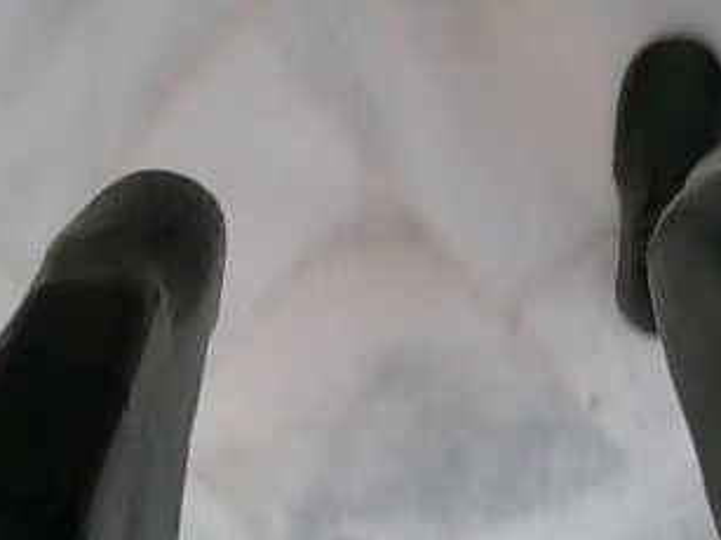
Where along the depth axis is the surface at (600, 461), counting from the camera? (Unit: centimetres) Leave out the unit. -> 61.3
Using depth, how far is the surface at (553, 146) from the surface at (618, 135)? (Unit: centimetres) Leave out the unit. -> 4.1
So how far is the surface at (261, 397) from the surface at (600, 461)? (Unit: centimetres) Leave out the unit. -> 22.5
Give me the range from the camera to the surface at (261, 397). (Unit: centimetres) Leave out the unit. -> 64.3
